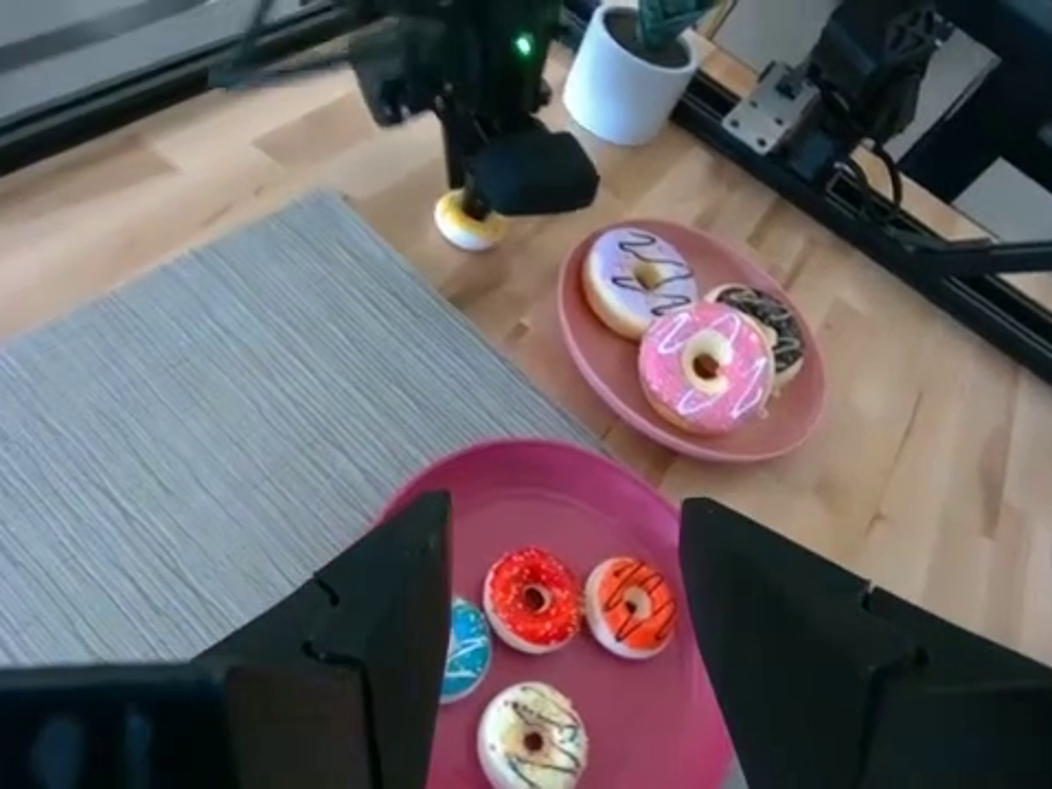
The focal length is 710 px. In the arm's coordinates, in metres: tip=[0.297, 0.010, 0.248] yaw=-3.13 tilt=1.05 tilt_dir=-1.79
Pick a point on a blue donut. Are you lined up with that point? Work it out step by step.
Blue donut: at (470, 634)
Going straight down, the gripper lands at: (318, 786)
Error right in the image ~ 0.054 m
Error up in the image ~ 0.061 m
Image right, in the arm's axes = (cos(yaw), sin(yaw)) = (cos(-3.13), sin(-3.13)) = (-1.000, -0.012)
Image up, in the arm's axes = (-sin(yaw), cos(yaw)) = (0.012, -1.000)
Move = error right * image right + error up * image up = 0.054 * (-1.000, -0.012) + 0.061 * (0.012, -1.000) = (-0.053, -0.062) m
Target = tip + move = (0.297, 0.010) + (-0.053, -0.062) = (0.244, -0.052) m
Distance to move = sqrt((-0.053)**2 + (-0.062)**2) = 0.082 m
Lined up (within 0.02 m)? 0.082 >= 0.02, so no
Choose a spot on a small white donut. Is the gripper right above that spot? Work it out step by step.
Small white donut: at (533, 741)
Going straight down, the gripper lands at: (318, 786)
Error right in the image ~ 0.087 m
Error up in the image ~ 0.020 m
Image right, in the arm's axes = (cos(yaw), sin(yaw)) = (cos(-3.13), sin(-3.13)) = (-1.000, -0.012)
Image up, in the arm's axes = (-sin(yaw), cos(yaw)) = (0.012, -1.000)
Move = error right * image right + error up * image up = 0.087 * (-1.000, -0.012) + 0.020 * (0.012, -1.000) = (-0.087, -0.021) m
Target = tip + move = (0.297, 0.010) + (-0.087, -0.021) = (0.210, -0.011) m
Distance to move = sqrt((-0.087)**2 + (-0.021)**2) = 0.089 m
Lined up (within 0.02 m)? 0.089 >= 0.02, so no
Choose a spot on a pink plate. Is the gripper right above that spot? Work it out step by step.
Pink plate: at (542, 494)
Going straight down, the gripper lands at: (318, 786)
Error right in the image ~ 0.096 m
Error up in the image ~ 0.149 m
Image right, in the arm's axes = (cos(yaw), sin(yaw)) = (cos(-3.13), sin(-3.13)) = (-1.000, -0.012)
Image up, in the arm's axes = (-sin(yaw), cos(yaw)) = (0.012, -1.000)
Move = error right * image right + error up * image up = 0.096 * (-1.000, -0.012) + 0.149 * (0.012, -1.000) = (-0.094, -0.150) m
Target = tip + move = (0.297, 0.010) + (-0.094, -0.150) = (0.203, -0.140) m
Distance to move = sqrt((-0.094)**2 + (-0.150)**2) = 0.177 m
Lined up (within 0.02 m)? 0.177 >= 0.02, so no
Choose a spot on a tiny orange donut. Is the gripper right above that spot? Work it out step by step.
Tiny orange donut: at (630, 603)
Going straight down, the gripper lands at: (318, 786)
Error right in the image ~ 0.138 m
Error up in the image ~ 0.087 m
Image right, in the arm's axes = (cos(yaw), sin(yaw)) = (cos(-3.13), sin(-3.13)) = (-1.000, -0.012)
Image up, in the arm's axes = (-sin(yaw), cos(yaw)) = (0.012, -1.000)
Move = error right * image right + error up * image up = 0.138 * (-1.000, -0.012) + 0.087 * (0.012, -1.000) = (-0.137, -0.089) m
Target = tip + move = (0.297, 0.010) + (-0.137, -0.089) = (0.160, -0.079) m
Distance to move = sqrt((-0.137)**2 + (-0.089)**2) = 0.163 m
Lined up (within 0.02 m)? 0.163 >= 0.02, so no
